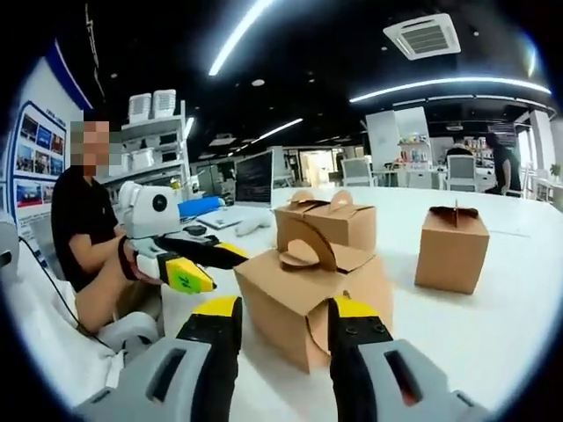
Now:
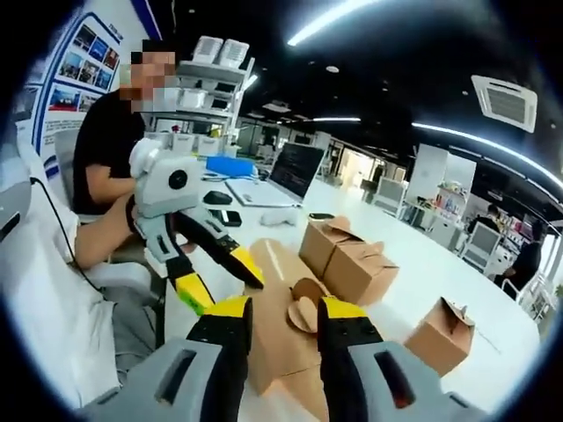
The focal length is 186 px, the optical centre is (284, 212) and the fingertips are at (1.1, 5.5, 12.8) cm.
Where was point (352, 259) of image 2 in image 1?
[322, 217]
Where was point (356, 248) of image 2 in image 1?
[324, 208]
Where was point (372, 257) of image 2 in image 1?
[342, 208]
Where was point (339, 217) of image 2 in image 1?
[301, 192]
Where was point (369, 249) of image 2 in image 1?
[336, 203]
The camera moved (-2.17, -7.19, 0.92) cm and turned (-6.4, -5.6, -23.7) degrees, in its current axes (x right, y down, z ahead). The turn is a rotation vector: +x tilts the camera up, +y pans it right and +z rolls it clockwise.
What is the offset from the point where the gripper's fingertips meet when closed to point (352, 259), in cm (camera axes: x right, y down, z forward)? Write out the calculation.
In image 1: (322, 217)
Lens distortion: too large to triangulate
Depth ~ 28.1 cm
Right of the camera ~ 11.0 cm
Down from the camera ~ 7.8 cm
Offset = (right, down, depth) - fingertips = (11.0, 7.8, 28.1) - (1.1, 5.5, 12.8) = (9.9, 2.3, 15.3) cm
If I closed now, would that point be between the fingertips? no
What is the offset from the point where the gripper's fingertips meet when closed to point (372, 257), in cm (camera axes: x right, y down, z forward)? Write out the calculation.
In image 1: (342, 208)
Lens distortion: too large to triangulate
Depth ~ 29.5 cm
Right of the camera ~ 15.5 cm
Down from the camera ~ 8.0 cm
Offset = (right, down, depth) - fingertips = (15.5, 8.0, 29.5) - (1.1, 5.5, 12.8) = (14.4, 2.5, 16.7) cm
If I closed now, would that point be between the fingertips? no
